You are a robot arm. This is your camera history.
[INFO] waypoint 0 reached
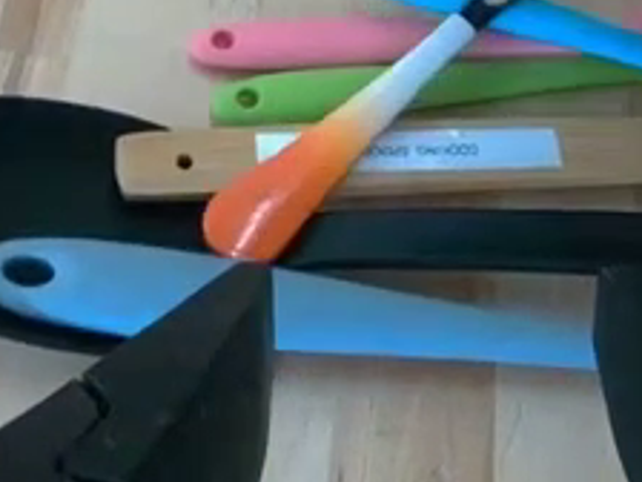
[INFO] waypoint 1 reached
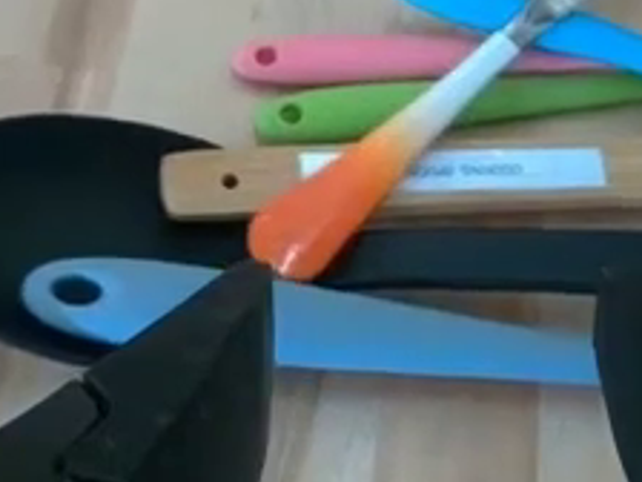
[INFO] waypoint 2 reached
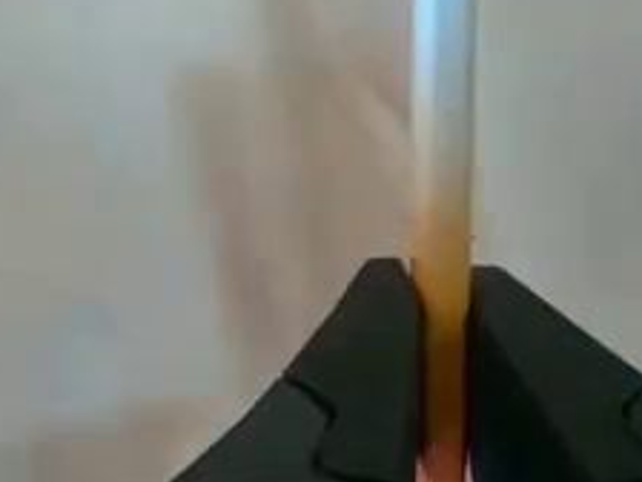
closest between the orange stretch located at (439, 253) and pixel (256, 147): The orange stretch located at (439, 253).
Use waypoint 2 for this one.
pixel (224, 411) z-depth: 14.7 centimetres.
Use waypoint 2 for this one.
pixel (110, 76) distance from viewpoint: 13.7 centimetres.
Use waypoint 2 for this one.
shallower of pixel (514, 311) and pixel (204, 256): Pixel (514, 311).
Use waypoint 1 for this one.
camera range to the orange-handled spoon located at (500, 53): 28.1 centimetres.
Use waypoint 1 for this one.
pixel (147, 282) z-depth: 24.2 centimetres.
